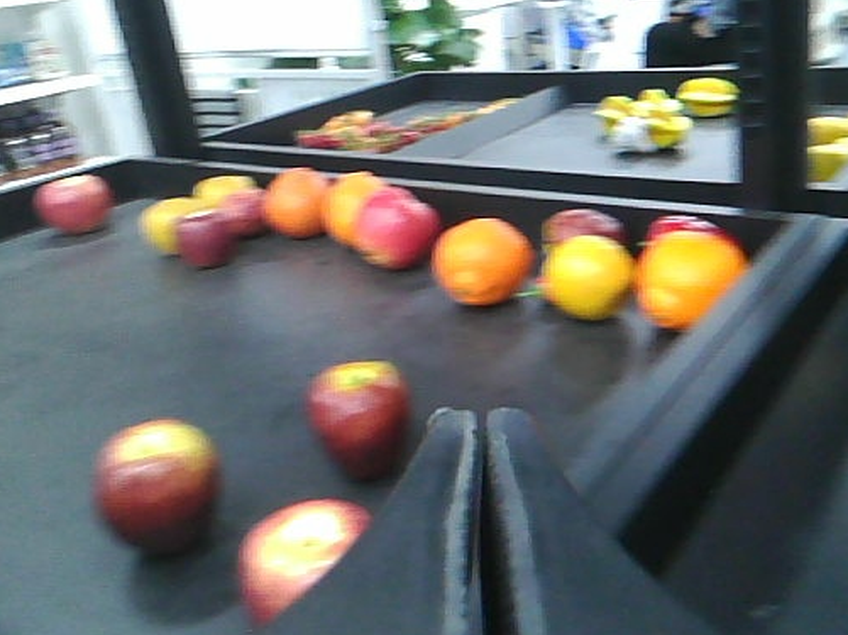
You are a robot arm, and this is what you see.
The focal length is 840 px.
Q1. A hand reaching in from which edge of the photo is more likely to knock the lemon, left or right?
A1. right

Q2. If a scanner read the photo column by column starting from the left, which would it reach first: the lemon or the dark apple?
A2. the dark apple

